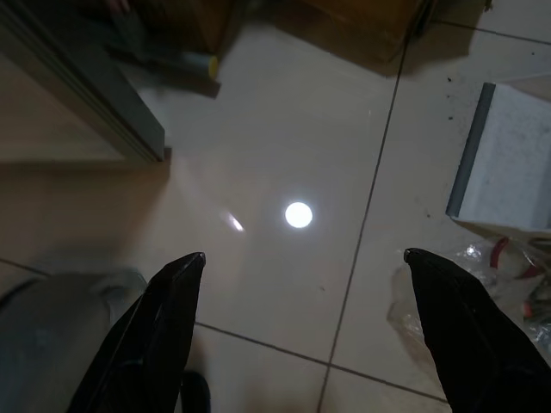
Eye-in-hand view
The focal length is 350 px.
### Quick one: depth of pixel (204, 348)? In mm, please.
498

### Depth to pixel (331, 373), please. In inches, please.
19

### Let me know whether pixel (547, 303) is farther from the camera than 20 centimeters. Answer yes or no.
Yes

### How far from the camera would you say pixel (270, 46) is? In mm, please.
682

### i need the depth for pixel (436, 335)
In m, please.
0.09

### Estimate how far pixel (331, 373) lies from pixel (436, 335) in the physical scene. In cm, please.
45

